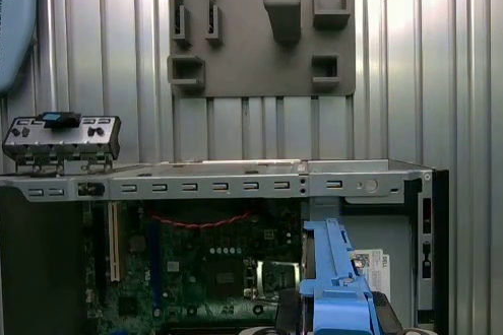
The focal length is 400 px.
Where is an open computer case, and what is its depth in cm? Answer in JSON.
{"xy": [216, 182], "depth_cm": 28.9}
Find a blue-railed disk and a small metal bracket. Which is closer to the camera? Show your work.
Blue-railed disk: at (336, 302), depth ≈ 12.9 cm
Small metal bracket: at (62, 141), depth ≈ 32.5 cm
Depths: 12.9 < 32.5
Closer: blue-railed disk
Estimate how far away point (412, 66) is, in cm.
46.2
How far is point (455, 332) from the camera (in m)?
0.47
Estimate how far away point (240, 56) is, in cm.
45.3
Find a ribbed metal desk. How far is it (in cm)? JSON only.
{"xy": [490, 38], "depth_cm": 46.1}
